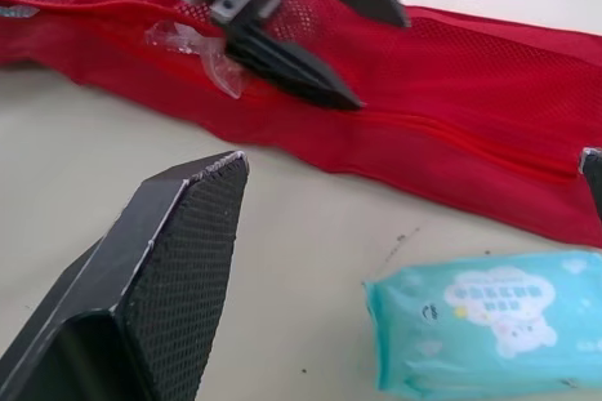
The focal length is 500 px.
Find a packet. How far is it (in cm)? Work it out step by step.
Pixel: (508, 328)
Edge pixels: (503, 255), (515, 395)
Apparent span = sqrt((515 - 503)^2 + (395 - 255)^2) = 141 px
Physical span ≈ 4.9 cm
Depth = focal length * physical span / apparent span = 500 * 4.9 / 141 = 17.4 cm
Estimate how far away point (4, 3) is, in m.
0.309
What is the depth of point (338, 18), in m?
0.334
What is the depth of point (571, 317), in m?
0.177
